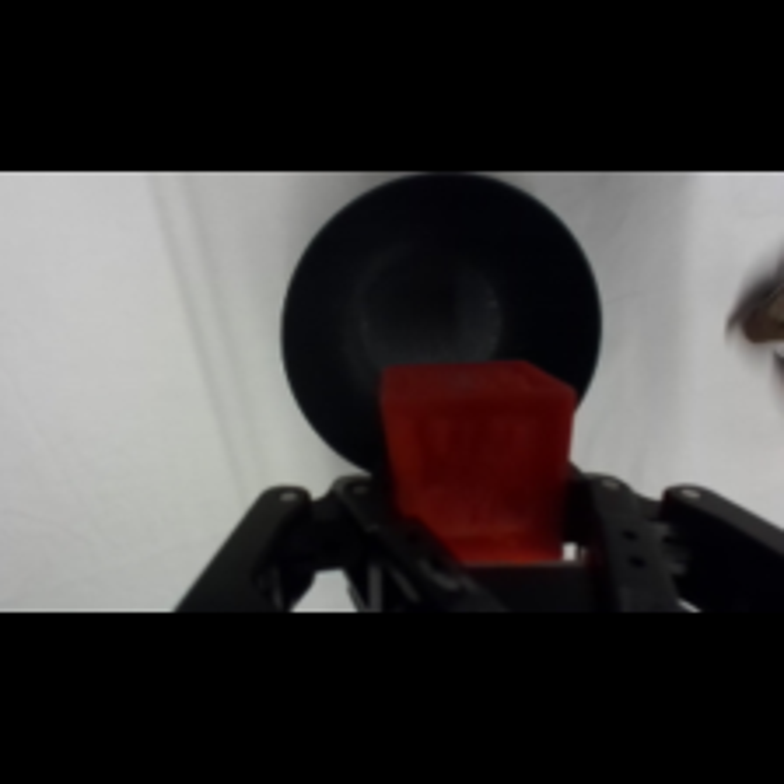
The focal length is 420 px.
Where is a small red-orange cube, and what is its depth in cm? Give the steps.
Position in the image: (477, 460)
Opposite edges: (390, 463), (568, 463)
Size in the image = 568 - 390 = 178 px
Actual size ≈ 5.3 cm
Depth = focal length × actual size / size in the image = 420 × 5.3 / 178 = 12.5 cm
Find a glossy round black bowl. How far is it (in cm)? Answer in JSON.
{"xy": [442, 316], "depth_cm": 28.2}
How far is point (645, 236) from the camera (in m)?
0.271
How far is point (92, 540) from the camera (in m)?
0.355
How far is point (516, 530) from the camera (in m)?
0.129
